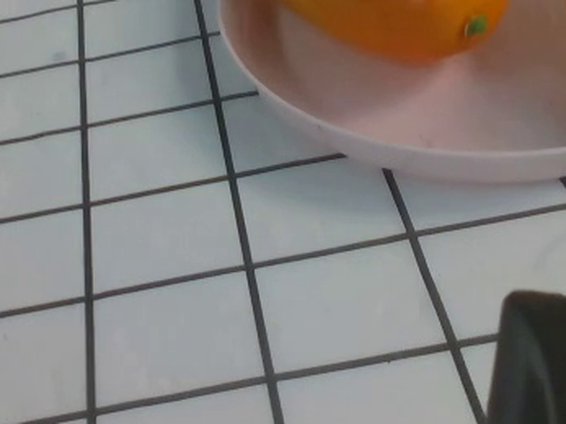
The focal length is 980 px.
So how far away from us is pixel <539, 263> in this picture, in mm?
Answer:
Around 272 mm.
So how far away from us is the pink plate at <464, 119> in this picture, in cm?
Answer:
Around 31.2 cm.
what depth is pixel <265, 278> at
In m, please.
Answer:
Around 0.279 m.
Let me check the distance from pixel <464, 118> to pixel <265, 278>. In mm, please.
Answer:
Around 84 mm.
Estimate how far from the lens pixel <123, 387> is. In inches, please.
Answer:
Around 10.2 in.
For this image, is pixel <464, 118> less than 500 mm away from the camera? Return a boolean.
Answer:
True
